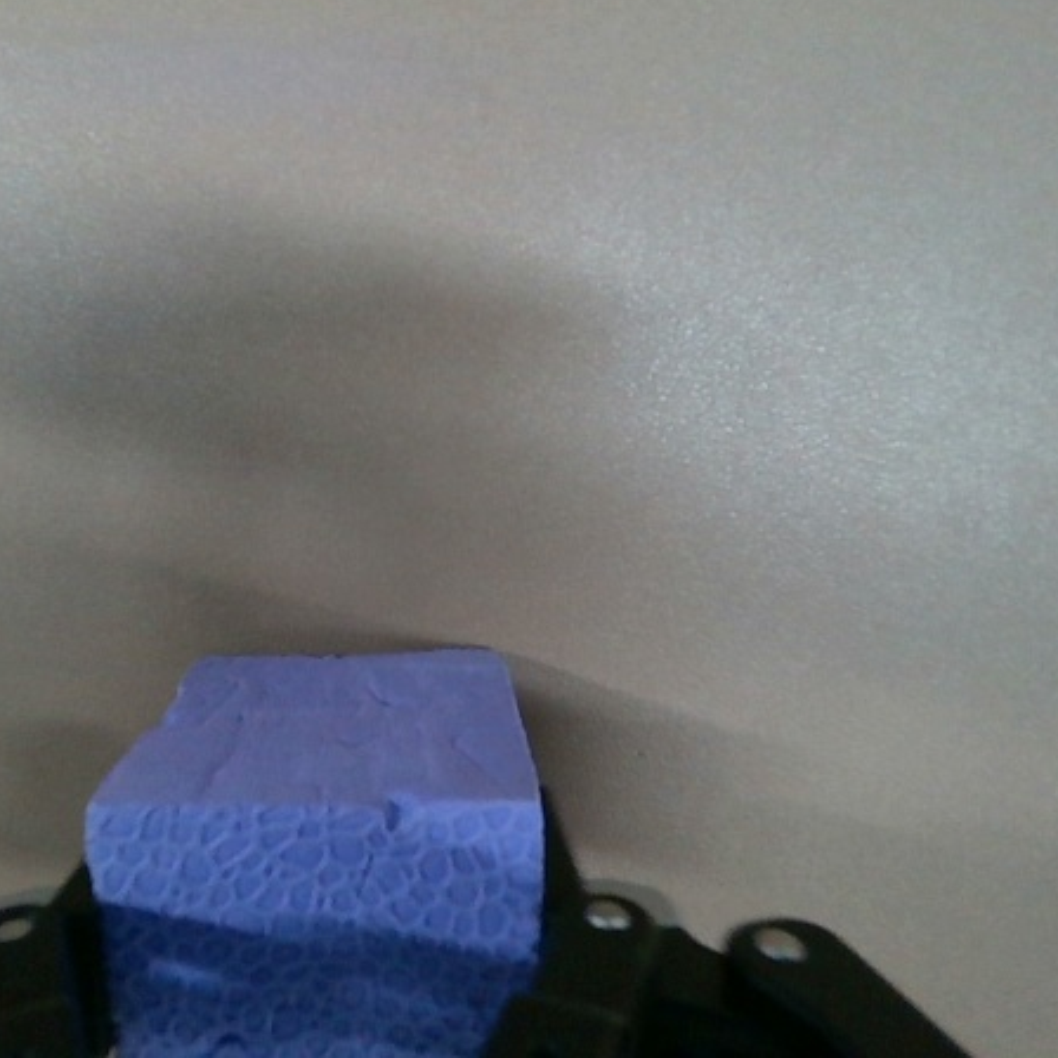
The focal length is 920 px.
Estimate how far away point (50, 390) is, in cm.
16.9
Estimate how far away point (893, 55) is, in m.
0.144
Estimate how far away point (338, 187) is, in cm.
15.7
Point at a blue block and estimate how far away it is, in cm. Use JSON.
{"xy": [312, 851], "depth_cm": 11.1}
